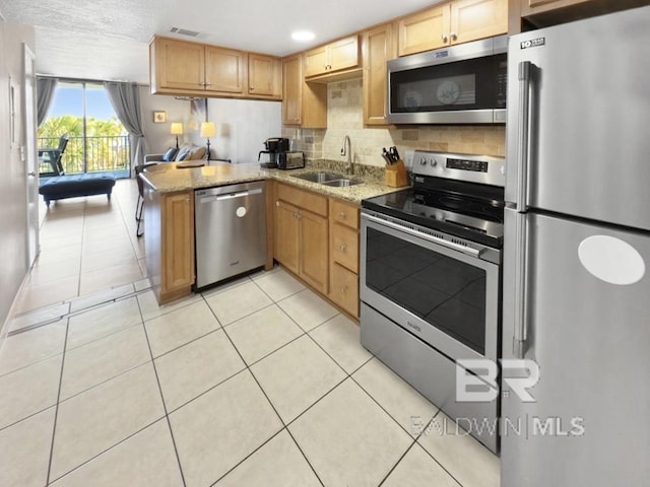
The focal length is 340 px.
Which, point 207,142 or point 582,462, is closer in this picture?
point 582,462

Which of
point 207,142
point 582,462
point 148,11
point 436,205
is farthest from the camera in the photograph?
point 207,142

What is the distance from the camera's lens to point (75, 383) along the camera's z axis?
188 cm

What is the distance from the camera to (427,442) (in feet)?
5.02

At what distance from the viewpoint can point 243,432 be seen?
5.20ft

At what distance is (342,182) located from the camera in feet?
9.77

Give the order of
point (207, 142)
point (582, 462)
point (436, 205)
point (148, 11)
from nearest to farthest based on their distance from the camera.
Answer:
point (582, 462) < point (436, 205) < point (148, 11) < point (207, 142)

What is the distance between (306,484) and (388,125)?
2129mm

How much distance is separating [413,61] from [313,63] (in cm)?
131

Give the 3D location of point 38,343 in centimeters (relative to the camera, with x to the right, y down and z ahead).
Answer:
(-187, 65, 222)

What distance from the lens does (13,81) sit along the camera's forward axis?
2.65 meters

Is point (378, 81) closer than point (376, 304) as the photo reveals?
No

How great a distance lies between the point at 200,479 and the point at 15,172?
2841mm

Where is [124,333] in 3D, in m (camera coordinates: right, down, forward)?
(-1.38, 0.62, 2.36)

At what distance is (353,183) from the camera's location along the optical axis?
2900 millimetres

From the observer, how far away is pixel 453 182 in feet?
7.09

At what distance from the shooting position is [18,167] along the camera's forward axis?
2.85 metres

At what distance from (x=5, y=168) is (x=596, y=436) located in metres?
3.48

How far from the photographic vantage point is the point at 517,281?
1115 mm

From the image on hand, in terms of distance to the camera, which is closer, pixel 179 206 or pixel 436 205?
pixel 436 205

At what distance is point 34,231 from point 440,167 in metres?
4.10

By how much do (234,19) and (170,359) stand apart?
2390mm

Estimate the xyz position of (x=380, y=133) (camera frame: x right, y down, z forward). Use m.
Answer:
(0.45, -0.90, 2.80)
